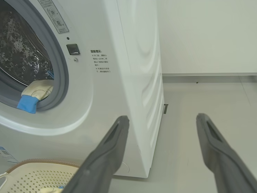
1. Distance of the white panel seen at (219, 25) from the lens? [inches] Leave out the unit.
30.6
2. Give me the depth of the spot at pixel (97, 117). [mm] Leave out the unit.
446
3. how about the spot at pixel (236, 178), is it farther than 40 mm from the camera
yes
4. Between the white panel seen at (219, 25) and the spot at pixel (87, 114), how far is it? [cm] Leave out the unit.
75.3
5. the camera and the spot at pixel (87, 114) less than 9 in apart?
no
